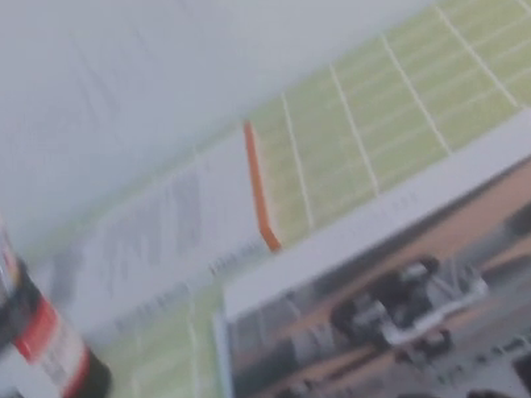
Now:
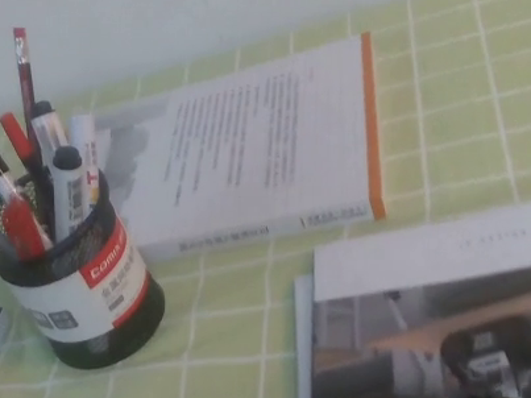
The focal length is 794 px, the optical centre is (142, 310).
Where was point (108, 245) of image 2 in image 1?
[37, 320]
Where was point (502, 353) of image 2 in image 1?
[378, 303]
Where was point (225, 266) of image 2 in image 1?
[158, 329]
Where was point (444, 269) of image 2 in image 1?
[326, 261]
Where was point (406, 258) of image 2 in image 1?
[295, 265]
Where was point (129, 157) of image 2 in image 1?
[70, 277]
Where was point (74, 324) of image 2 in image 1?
out of view
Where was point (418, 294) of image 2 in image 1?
[307, 287]
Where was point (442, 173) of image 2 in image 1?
[319, 198]
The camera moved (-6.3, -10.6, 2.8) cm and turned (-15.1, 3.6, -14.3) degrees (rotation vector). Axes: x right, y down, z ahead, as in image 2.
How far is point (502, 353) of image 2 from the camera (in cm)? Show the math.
Match in image 1: (378, 303)
Lens distortion: small
With the camera's turn undone = (378, 303) rotated by (15.1, -3.6, 14.3) degrees = (351, 147)
Parallax in y = 147 - 353 = -206 px
Pixels from centre = 147 - 310 = -163 px
Depth = (focal length · move down - pixels from centre · move ahead) / parallax = (794 · (-10.6) - (-163) · 2.8) / (-206) = (-8416.4 - (-456.4)) / (-206) = -7960 / (-206) = 38.6 cm
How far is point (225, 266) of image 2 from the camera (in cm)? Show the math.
Match in image 1: (158, 329)
Lens distortion: small
With the camera's turn undone = (158, 329) rotated by (15.1, -3.6, 14.3) degrees = (129, 115)
Parallax in y = 115 - 266 = -151 px
Pixels from centre = 115 - 310 = -195 px
Depth = (focal length · move down - pixels from centre · move ahead) / parallax = (794 · (-10.6) - (-195) · 2.8) / (-151) = (-8416.4 - (-546)) / (-151) = -7870.4 / (-151) = 52.1 cm
